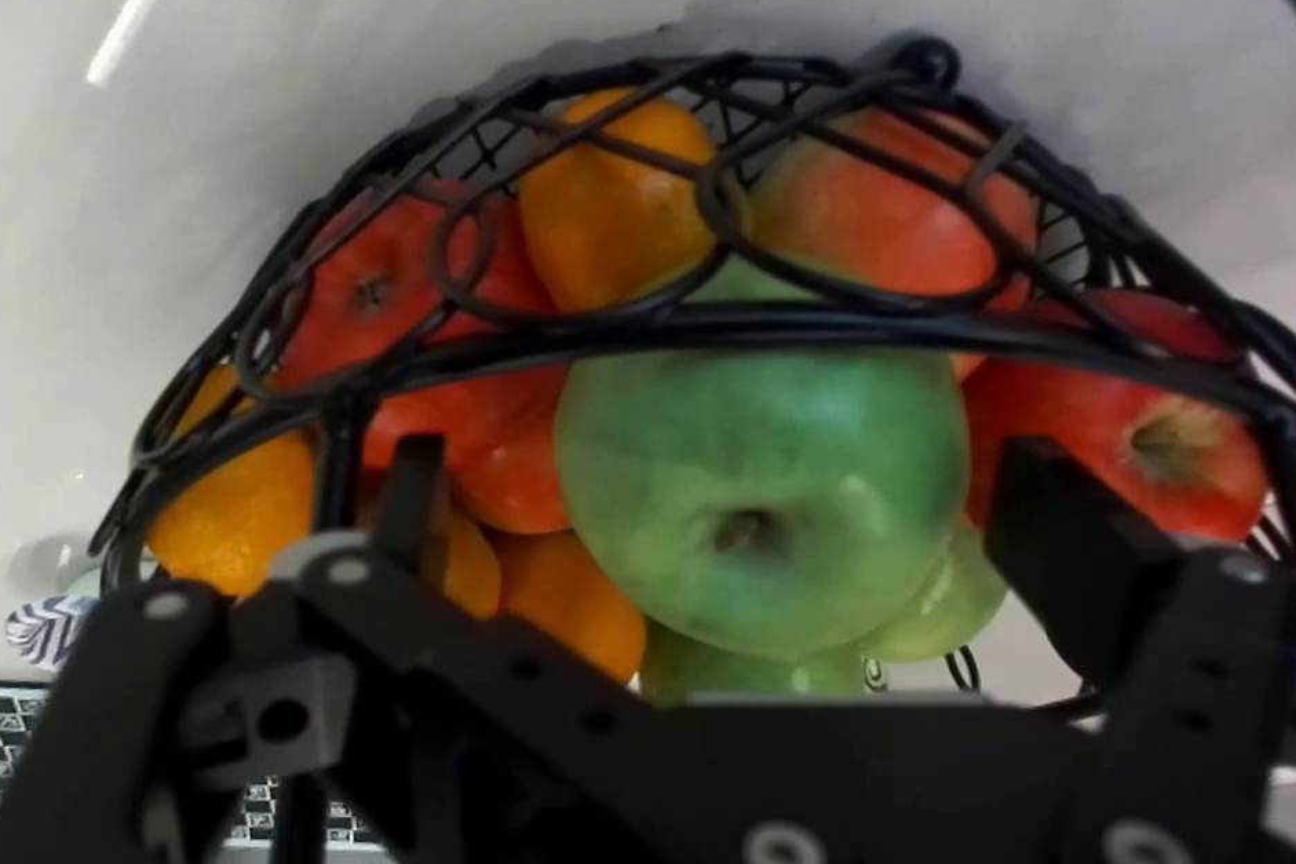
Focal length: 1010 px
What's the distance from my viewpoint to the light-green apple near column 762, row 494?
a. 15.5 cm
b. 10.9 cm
a. 15.5 cm
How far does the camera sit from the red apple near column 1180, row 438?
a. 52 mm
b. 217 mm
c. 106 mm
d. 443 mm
b. 217 mm
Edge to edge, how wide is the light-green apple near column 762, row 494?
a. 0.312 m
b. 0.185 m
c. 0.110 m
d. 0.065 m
d. 0.065 m
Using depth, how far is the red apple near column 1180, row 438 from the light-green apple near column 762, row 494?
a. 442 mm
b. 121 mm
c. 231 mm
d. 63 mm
b. 121 mm
